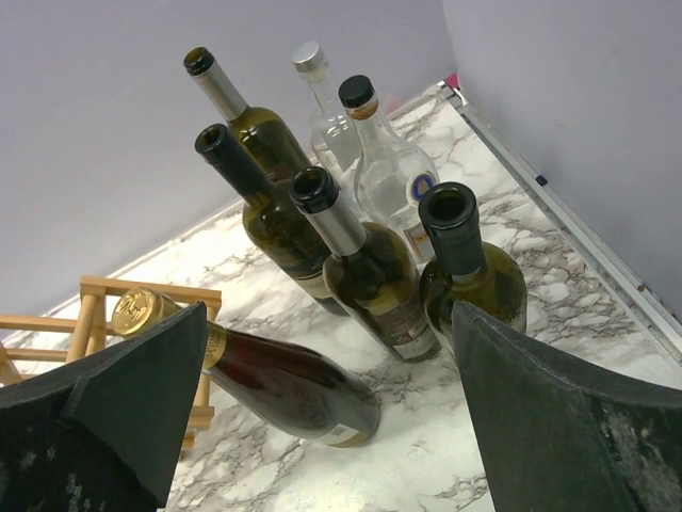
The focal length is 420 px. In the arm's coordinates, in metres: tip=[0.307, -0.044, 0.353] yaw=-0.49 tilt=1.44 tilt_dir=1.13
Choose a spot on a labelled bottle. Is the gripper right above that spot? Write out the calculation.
Labelled bottle: pixel (396, 173)
Where the gripper would land: (464, 446)
Gap right in the image ≈ -0.006 m
Gap up in the image ≈ 0.224 m
Image right, in the arm's axes = (cos(yaw), sin(yaw)) = (cos(-0.49), sin(-0.49)) = (0.882, -0.471)
Image up, in the arm's axes = (-sin(yaw), cos(yaw)) = (0.471, 0.882)
Move = gap right × image right + gap up × image up = -0.006 × (0.882, -0.471) + 0.224 × (0.471, 0.882) = (0.100, 0.200) m
New position = tip + move = (0.307, -0.044) + (0.100, 0.200) = (0.407, 0.156) m
Distance to move = √(0.100² + 0.200²) = 0.224 m
Lined up (within 0.02 m)? 0.224 ≥ 0.02, so no
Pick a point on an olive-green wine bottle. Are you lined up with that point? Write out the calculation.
Olive-green wine bottle: pixel (278, 229)
Where the gripper would land: (464, 446)
Gap right in the image ≈ -0.112 m
Gap up in the image ≈ 0.163 m
Image right, in the arm's axes = (cos(yaw), sin(yaw)) = (cos(-0.49), sin(-0.49)) = (0.882, -0.471)
Image up, in the arm's axes = (-sin(yaw), cos(yaw)) = (0.471, 0.882)
Move = gap right × image right + gap up × image up = -0.112 × (0.882, -0.471) + 0.163 × (0.471, 0.882) = (-0.022, 0.197) m
New position = tip + move = (0.307, -0.044) + (-0.022, 0.197) = (0.285, 0.153) m
Distance to move = √((-0.022)² + 0.197²) = 0.198 m
Lined up (within 0.02 m)? 0.198 ≥ 0.02, so no
